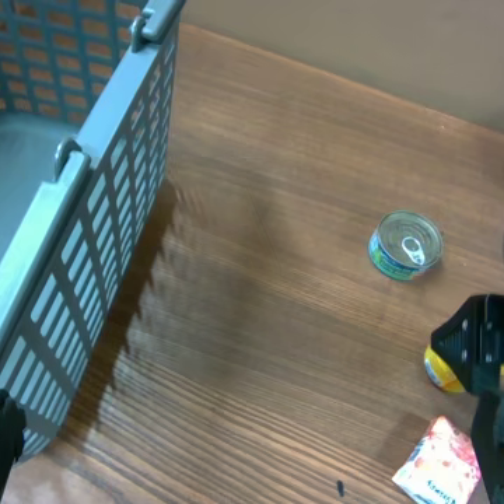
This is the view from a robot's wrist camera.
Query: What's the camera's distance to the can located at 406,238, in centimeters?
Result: 50.5cm
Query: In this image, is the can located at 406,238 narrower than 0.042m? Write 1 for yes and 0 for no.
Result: 0
